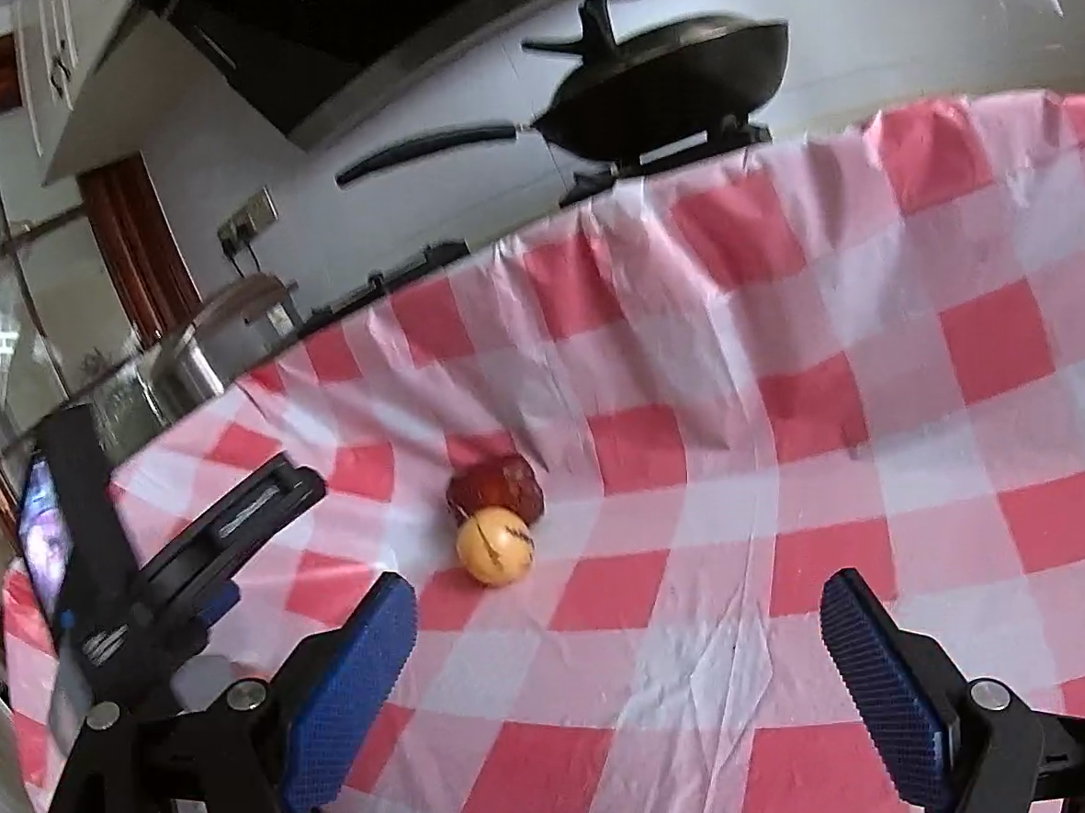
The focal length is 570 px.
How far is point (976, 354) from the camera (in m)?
0.250
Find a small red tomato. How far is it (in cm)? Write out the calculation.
Location: (503, 479)
Edge pixels: (449, 486), (541, 491)
Size in the image = √((541 − 449)² + (491 − 486)²) = 92 px
Physical size ≈ 5.9 cm
Depth = focal length × physical size ÷ size in the image = 570 × 5.9 ÷ 92 = 36.6 cm
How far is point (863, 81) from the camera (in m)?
0.666
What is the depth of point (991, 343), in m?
0.245
